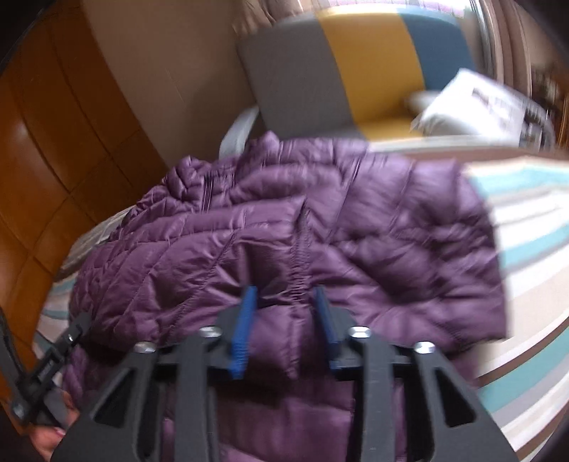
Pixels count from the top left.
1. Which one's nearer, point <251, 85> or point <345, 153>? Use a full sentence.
When point <251, 85> and point <345, 153> are compared by distance to the camera, the closer is point <345, 153>.
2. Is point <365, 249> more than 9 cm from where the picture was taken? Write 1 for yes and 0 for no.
1
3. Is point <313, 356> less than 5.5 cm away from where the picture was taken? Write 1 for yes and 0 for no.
0
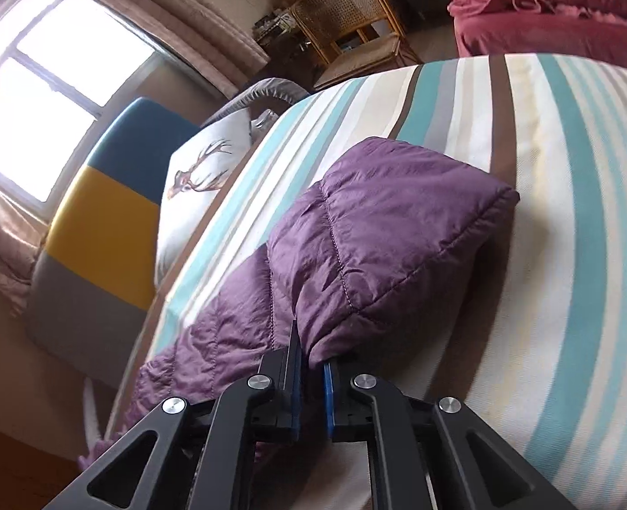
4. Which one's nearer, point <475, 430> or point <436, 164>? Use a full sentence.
When point <475, 430> and point <436, 164> are compared by distance to the camera, the closer is point <475, 430>.
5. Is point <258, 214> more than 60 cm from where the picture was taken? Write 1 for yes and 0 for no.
0
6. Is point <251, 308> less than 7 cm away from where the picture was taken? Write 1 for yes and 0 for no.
0
